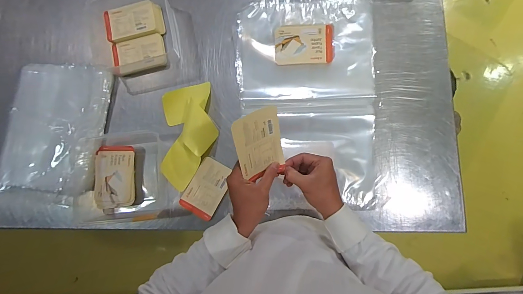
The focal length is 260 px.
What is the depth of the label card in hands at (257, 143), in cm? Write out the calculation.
Opposite edges: (264, 107), (280, 174)
True span ≈ 11.3 cm
Span in the image = √((280 - 264)² + (174 - 107)²) = 69 px
Distance = focal length × true span / span in the image = 260 × 11.3 / 69 = 42.6 cm
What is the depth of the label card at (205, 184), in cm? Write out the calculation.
Opposite edges: (221, 163), (192, 213)
True span ≈ 13.4 cm
Span in the image = √((221 - 192)² + (213 - 163)²) = 58 px
Distance = focal length × true span / span in the image = 260 × 13.4 / 58 = 60.1 cm
